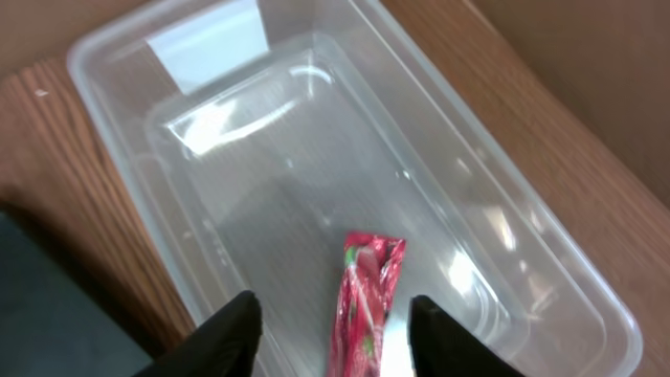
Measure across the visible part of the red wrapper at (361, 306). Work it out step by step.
Real span ≈ 3.8 cm
Opposite edges: (337, 303), (389, 310)
Span in pixels = sqrt((389 - 337)^2 + (310 - 303)^2) = 52 px
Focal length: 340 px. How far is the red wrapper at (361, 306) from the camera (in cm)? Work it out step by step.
Distance from the camera = focal length * real span / span in pixels = 340 * 3.8 / 52 = 24.8 cm
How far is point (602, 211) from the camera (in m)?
0.305
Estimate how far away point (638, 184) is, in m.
0.312
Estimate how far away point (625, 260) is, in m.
0.293
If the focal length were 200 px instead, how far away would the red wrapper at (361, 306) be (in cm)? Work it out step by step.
Distance from the camera = focal length * real span / span in pixels = 200 * 3.8 / 52 = 14.6 cm
